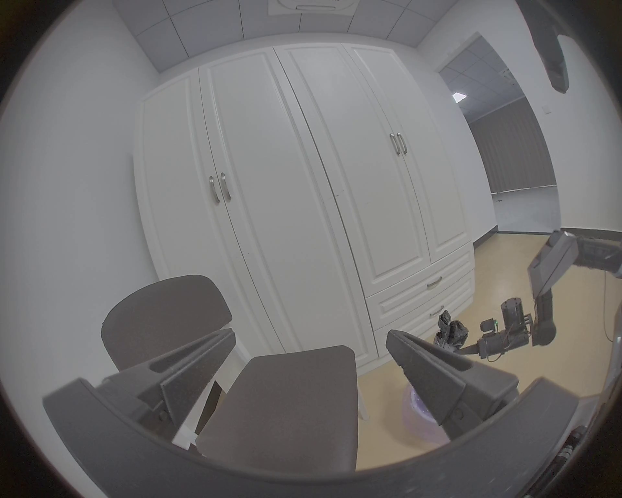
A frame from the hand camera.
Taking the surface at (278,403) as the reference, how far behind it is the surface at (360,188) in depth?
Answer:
33.0 centimeters.
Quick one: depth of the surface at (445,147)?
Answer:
69.4 centimeters.
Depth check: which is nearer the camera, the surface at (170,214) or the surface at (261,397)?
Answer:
The surface at (261,397).
